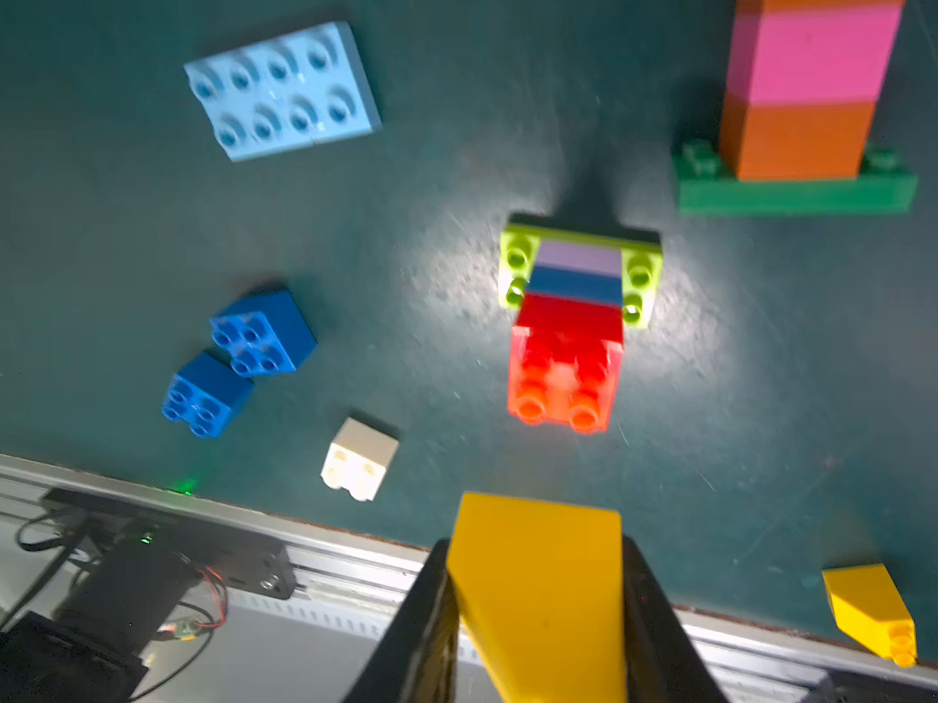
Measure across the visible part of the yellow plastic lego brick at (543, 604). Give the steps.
Actual size ≈ 2.8 cm
Endpoints: (459, 604), (622, 604)
Size in pixels = 622 − 459 = 163 px
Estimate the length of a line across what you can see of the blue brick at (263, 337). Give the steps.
Actual size ≈ 3.8 cm
Endpoints: (231, 356), (301, 316)
Size in pixels = √((301 − 231)² + (356 − 316)²) = 81 px
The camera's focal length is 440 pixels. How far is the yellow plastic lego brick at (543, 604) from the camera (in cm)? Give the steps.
Depth = focal length × actual size / size in pixels = 440 × 2.8 / 163 = 7.6 cm
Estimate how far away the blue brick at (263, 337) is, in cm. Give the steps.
Depth = focal length × actual size / size in pixels = 440 × 3.8 / 81 = 20.6 cm
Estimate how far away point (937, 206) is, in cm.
15.1
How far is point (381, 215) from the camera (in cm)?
18.9
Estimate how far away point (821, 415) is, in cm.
20.0
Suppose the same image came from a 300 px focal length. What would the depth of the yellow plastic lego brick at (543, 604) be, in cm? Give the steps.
Depth = focal length × actual size / size in pixels = 300 × 2.8 / 163 = 5.2 cm
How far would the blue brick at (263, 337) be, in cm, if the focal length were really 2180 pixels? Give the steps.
Depth = focal length × actual size / size in pixels = 2180 × 3.8 / 81 = 102.3 cm
